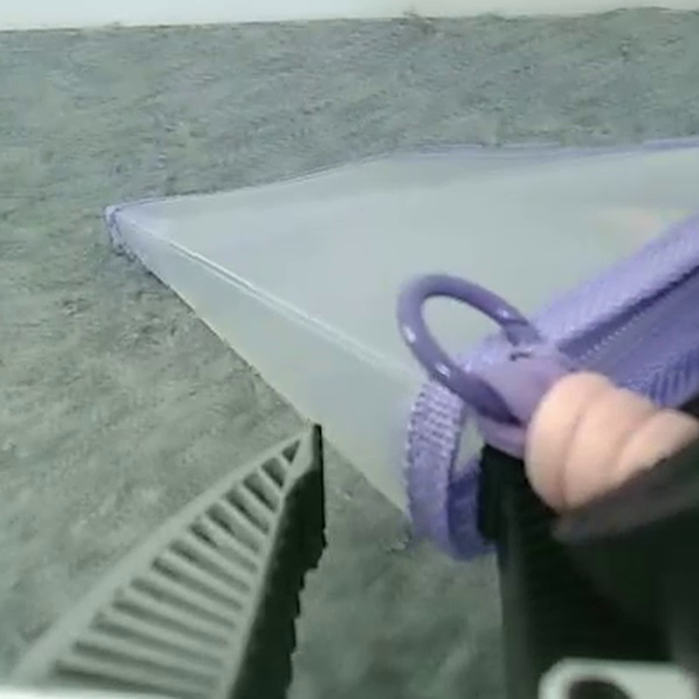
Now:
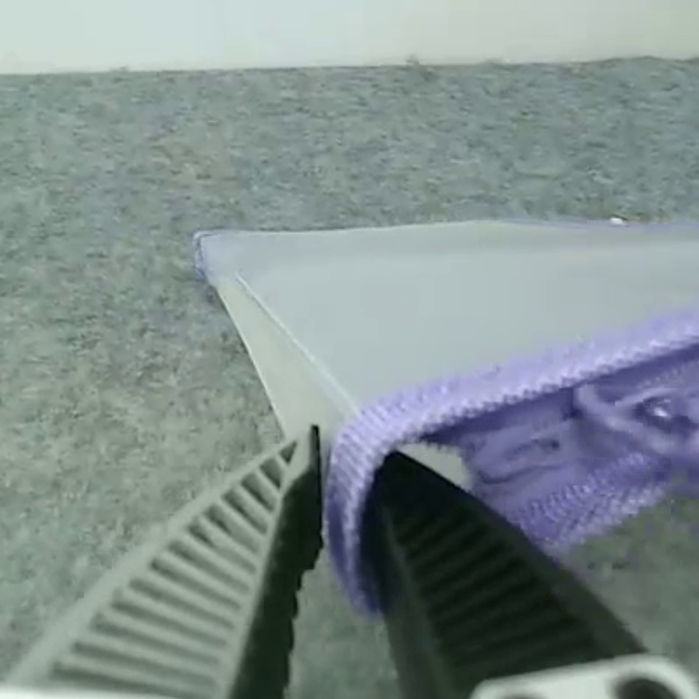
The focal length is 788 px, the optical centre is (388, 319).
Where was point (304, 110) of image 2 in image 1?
[301, 66]
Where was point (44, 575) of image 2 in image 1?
[46, 536]
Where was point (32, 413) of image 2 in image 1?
[29, 376]
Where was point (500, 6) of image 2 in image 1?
out of view
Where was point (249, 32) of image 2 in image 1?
out of view
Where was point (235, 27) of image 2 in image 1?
out of view
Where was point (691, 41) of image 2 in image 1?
out of view
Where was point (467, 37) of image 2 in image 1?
out of view
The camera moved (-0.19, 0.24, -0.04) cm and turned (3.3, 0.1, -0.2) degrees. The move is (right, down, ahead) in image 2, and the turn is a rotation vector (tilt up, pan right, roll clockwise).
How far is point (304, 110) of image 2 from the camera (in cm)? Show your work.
Same point in image 1: (301, 66)
Lens distortion: small
Without the rotation = (301, 66) rotated by (-3.3, -0.1, 0.2) degrees = (302, 115)
Shift in y = 115 - 110 = 5 px, too small to triangulate
Estimated depth ~ 41.2 cm
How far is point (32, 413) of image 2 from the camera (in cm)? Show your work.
Same point in image 1: (29, 376)
Lens distortion: small
Without the rotation = (29, 376) rotated by (-3.3, -0.1, 0.2) degrees = (25, 421)
Shift in y = 421 - 413 = 8 px, too small to triangulate
Estimated depth ~ 25.3 cm
